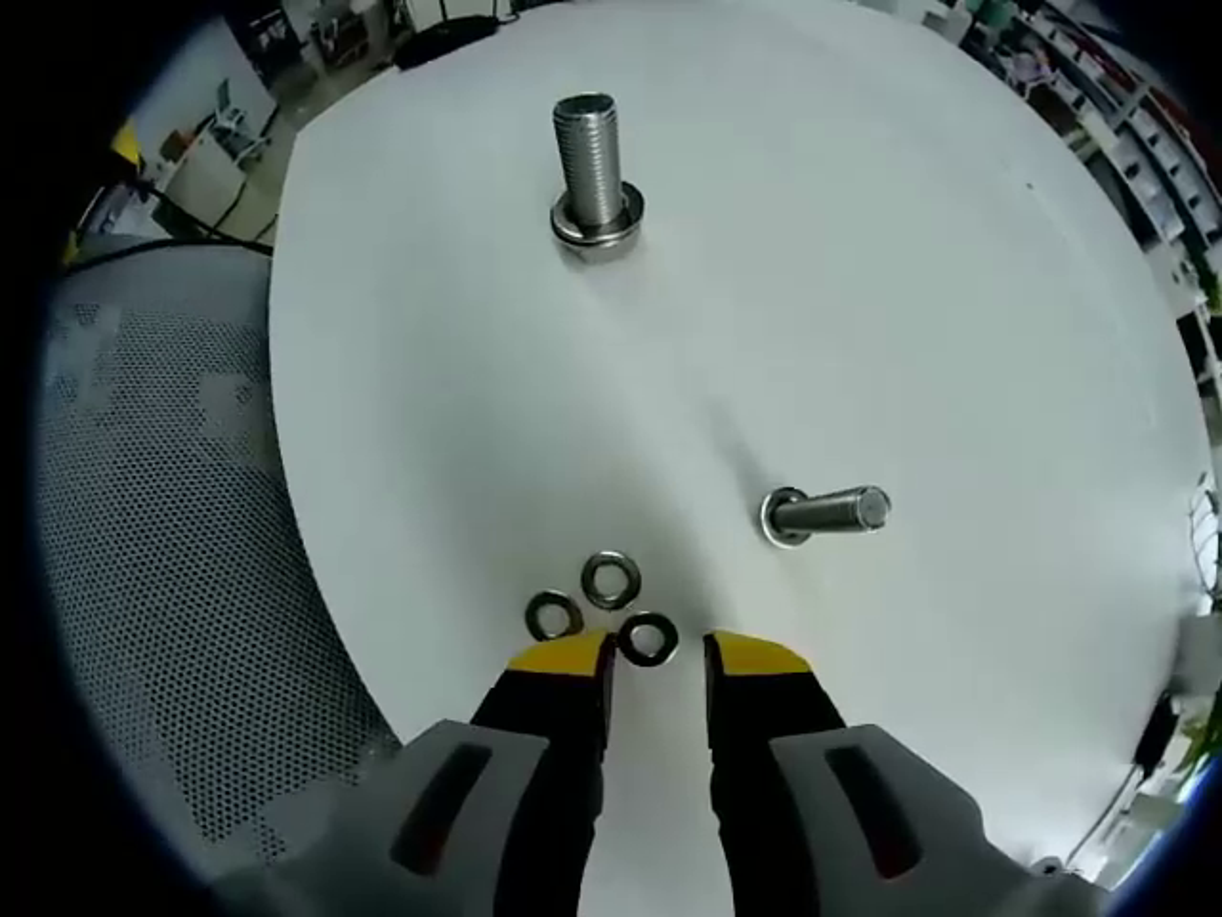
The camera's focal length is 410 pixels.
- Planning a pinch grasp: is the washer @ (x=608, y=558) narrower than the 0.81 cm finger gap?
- no
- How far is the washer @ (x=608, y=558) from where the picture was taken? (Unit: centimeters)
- 12.8 cm
